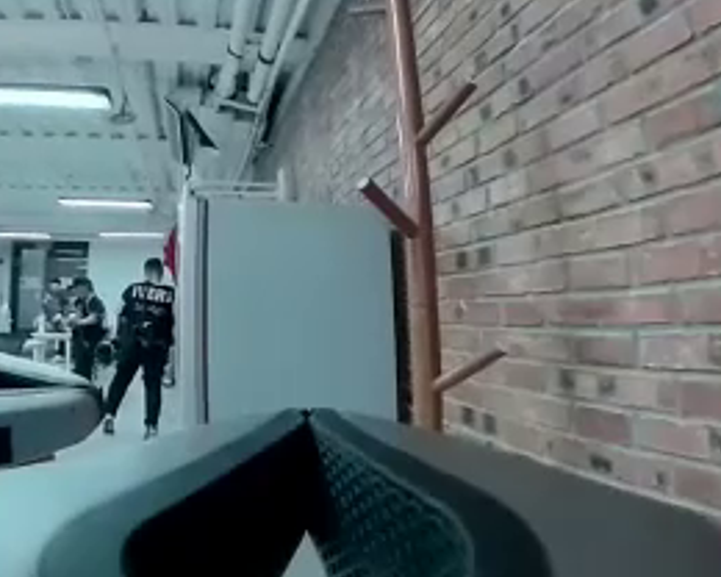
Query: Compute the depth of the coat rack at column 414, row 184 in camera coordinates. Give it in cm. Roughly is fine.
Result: About 47 cm
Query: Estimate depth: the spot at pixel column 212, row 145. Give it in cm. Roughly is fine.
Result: About 230 cm
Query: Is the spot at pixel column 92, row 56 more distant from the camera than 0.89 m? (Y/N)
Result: Y
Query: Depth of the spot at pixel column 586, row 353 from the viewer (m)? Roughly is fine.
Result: About 0.64 m
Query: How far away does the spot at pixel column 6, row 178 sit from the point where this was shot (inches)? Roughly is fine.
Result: About 140 in
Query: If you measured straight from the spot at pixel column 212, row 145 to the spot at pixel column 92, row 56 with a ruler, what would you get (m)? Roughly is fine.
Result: About 0.95 m
